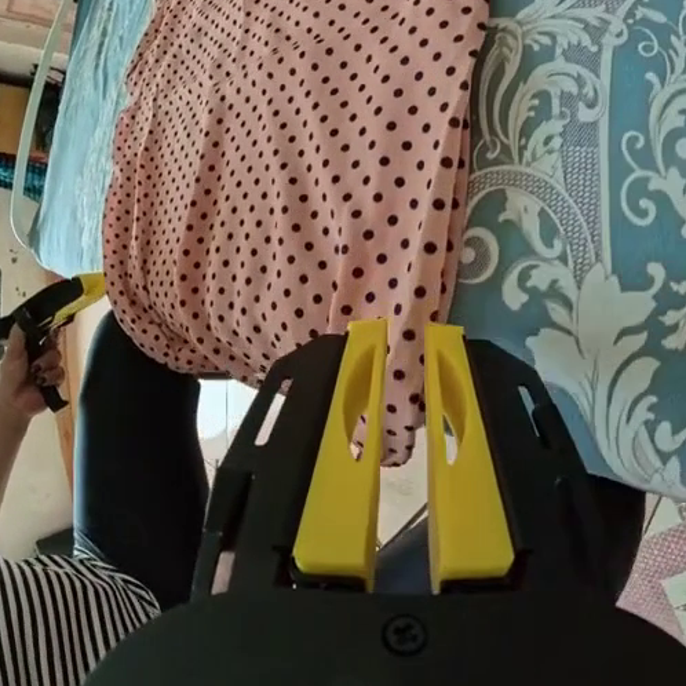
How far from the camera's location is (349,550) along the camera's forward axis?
0.062 meters

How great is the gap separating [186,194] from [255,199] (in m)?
0.137

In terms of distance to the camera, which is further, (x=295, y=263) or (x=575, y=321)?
(x=295, y=263)

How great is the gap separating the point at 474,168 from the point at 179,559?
53.3cm

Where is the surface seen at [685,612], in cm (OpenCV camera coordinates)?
(86.4, 73.1, 59.2)

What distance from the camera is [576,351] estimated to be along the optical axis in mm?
188

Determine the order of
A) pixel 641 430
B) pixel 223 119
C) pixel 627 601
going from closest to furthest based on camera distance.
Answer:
1. pixel 641 430
2. pixel 223 119
3. pixel 627 601

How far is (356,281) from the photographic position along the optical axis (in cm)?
26.7

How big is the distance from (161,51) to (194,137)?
0.249 meters

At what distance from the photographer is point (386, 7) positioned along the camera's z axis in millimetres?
246

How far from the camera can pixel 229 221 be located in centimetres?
36.6

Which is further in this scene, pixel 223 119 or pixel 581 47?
pixel 223 119

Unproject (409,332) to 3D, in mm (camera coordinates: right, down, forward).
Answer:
(41, -7, 234)

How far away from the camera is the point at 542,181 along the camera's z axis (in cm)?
19.5

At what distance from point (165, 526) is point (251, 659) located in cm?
50.4

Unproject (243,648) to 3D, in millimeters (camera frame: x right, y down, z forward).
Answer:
(-16, 43, 45)

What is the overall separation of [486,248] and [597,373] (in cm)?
9.9

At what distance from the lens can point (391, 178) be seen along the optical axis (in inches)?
9.74

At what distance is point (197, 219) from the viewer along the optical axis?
15.58 inches

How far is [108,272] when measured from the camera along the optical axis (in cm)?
50.2

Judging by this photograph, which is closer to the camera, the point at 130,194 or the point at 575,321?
the point at 575,321

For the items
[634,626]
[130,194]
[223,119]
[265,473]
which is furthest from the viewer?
[130,194]

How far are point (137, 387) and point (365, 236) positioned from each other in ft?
1.348
